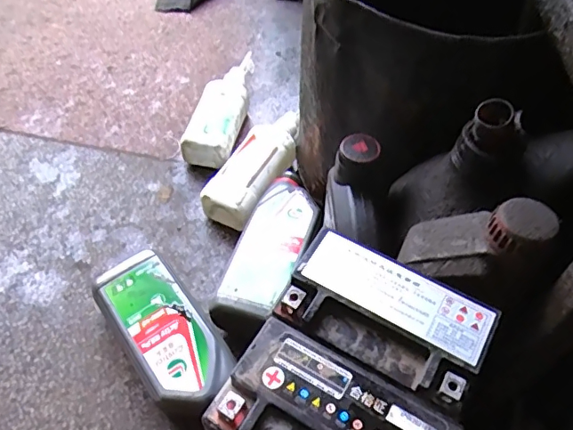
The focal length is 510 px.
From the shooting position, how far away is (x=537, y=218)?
14.17 inches

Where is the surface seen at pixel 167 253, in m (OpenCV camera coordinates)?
(-0.160, 0.052, 0.679)

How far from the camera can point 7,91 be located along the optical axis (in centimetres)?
91.9

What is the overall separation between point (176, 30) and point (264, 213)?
0.574 metres

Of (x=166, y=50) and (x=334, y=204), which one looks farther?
(x=166, y=50)

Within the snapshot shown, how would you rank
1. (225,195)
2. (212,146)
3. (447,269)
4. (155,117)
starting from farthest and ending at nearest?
1. (155,117)
2. (212,146)
3. (225,195)
4. (447,269)

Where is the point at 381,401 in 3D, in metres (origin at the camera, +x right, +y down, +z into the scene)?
(0.061, 0.120, 0.325)

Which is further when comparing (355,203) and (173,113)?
(173,113)

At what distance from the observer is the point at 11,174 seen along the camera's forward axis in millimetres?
780

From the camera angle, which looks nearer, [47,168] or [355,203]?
[355,203]

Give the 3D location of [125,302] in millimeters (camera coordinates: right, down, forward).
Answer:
(-183, 99, 569)

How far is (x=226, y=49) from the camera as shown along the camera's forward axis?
979 mm

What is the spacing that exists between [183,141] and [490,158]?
18.37 inches

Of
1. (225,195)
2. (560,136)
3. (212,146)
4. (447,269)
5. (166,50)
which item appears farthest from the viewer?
(166,50)

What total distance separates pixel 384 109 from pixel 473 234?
184 millimetres

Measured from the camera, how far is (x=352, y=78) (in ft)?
1.710

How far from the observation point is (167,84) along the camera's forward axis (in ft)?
2.988

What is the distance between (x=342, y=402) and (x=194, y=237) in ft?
1.365

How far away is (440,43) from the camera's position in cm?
45.3

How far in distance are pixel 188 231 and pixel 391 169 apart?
30.4 cm

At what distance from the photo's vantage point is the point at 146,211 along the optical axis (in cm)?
72.6

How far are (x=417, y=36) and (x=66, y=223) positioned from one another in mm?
531

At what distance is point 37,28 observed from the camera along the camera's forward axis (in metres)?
1.071
